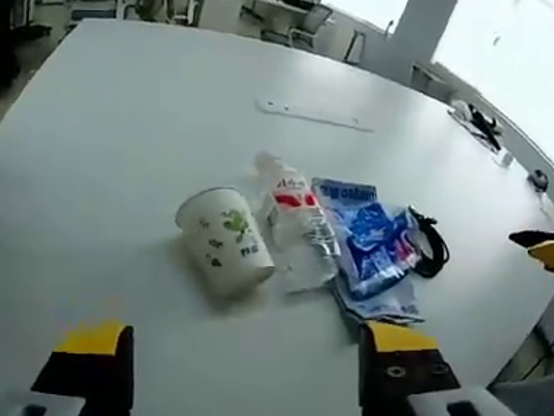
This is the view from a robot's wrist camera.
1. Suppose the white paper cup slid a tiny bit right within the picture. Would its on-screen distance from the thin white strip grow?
no
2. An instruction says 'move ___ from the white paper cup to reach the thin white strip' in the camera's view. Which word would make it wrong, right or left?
left
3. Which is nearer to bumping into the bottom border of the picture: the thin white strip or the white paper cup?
the white paper cup
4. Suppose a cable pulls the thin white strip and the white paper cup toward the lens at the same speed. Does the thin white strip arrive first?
no
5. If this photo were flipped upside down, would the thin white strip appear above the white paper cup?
no
